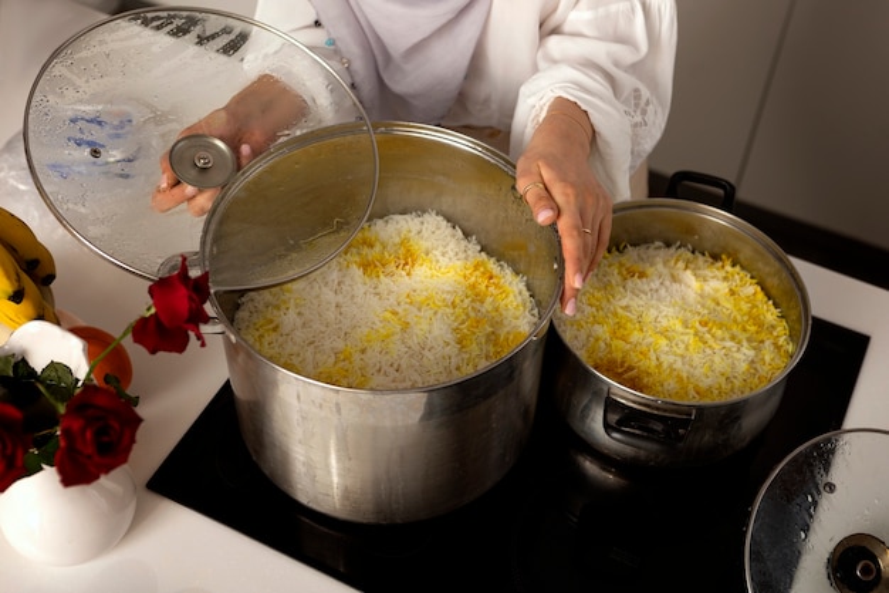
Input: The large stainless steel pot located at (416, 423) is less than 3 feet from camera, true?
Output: nope
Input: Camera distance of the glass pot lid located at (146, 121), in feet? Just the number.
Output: 4.3
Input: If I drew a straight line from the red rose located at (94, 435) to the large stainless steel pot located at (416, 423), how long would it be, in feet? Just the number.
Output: 0.9
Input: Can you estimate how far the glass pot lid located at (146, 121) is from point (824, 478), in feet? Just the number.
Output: 2.2
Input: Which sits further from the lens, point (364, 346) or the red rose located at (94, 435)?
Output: point (364, 346)
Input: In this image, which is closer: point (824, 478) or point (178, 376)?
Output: point (824, 478)
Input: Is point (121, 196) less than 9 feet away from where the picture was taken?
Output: yep
